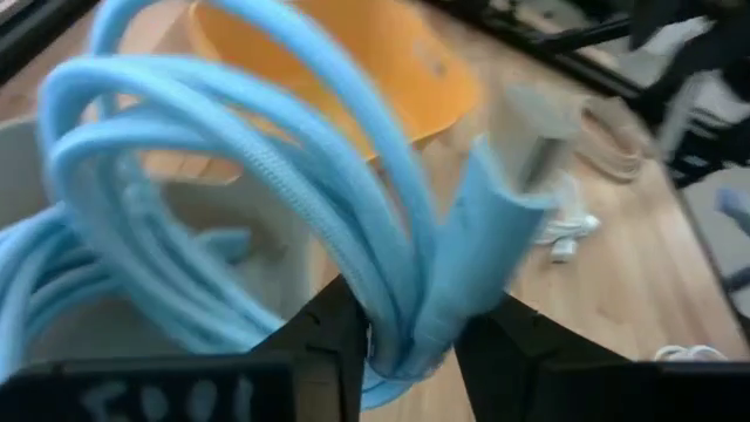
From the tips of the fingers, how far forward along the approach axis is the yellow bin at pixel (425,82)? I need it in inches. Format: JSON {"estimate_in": 11.8}
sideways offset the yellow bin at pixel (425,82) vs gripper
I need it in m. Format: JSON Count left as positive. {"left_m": -0.035}
